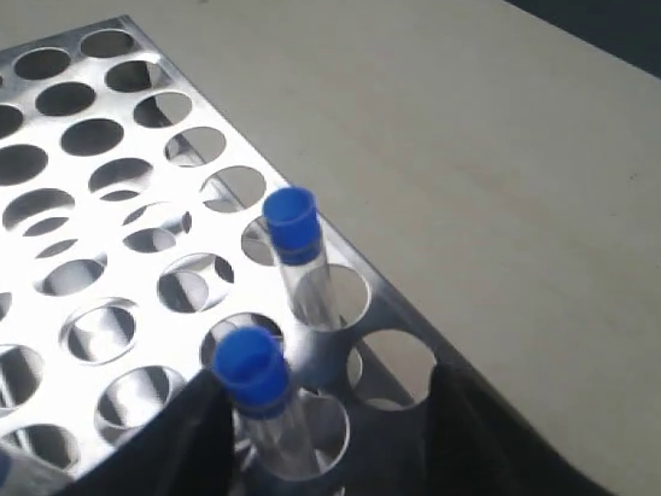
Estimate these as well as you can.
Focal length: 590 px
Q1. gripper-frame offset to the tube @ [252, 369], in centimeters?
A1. 1.4 cm to the left, 1.5 cm up and 1.1 cm back, relative to the hand.

